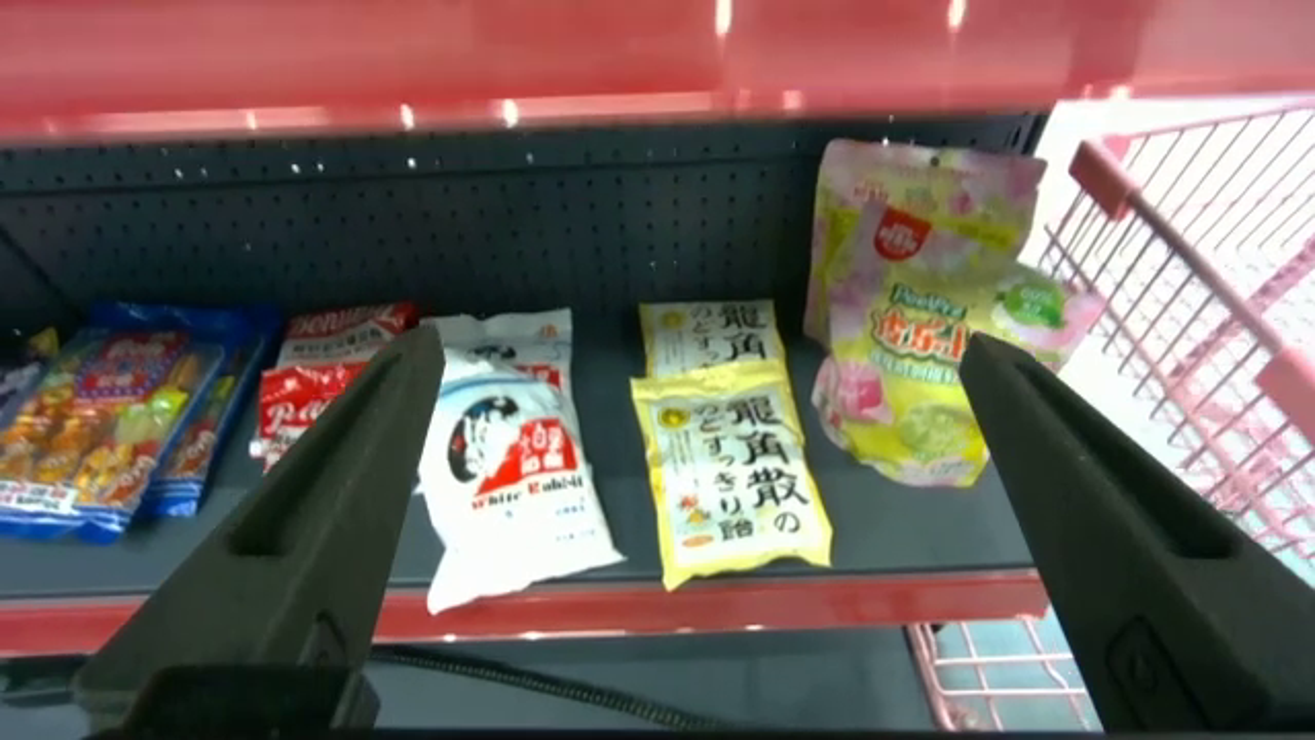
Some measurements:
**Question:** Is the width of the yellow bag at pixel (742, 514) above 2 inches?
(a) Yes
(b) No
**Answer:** a

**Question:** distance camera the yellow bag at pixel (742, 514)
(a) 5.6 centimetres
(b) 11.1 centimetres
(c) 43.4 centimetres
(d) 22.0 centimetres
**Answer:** c

